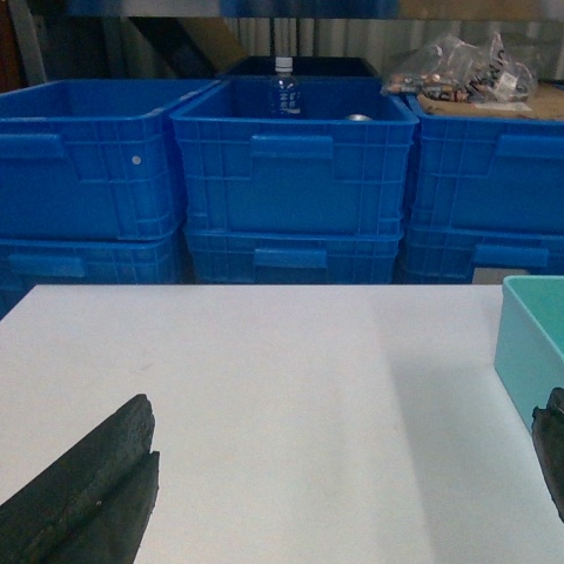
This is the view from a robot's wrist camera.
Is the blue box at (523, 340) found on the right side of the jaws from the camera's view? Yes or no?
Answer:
Yes.
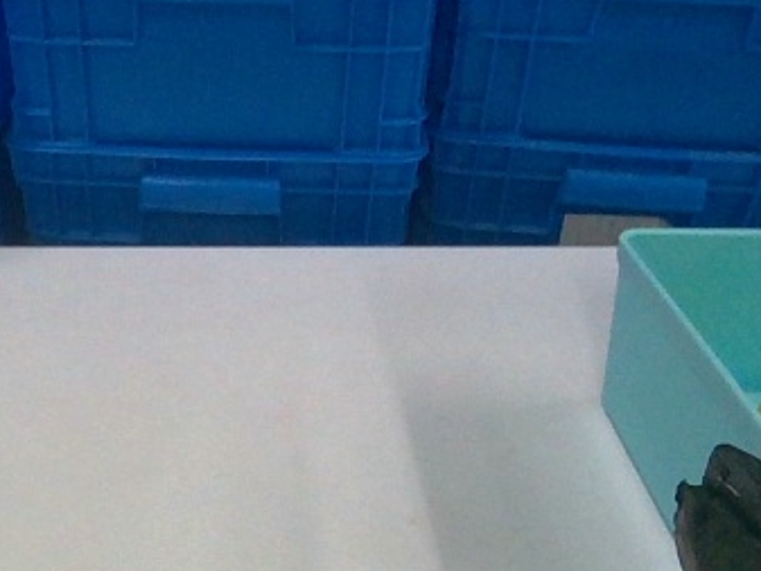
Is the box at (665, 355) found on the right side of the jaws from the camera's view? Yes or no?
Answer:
Yes.
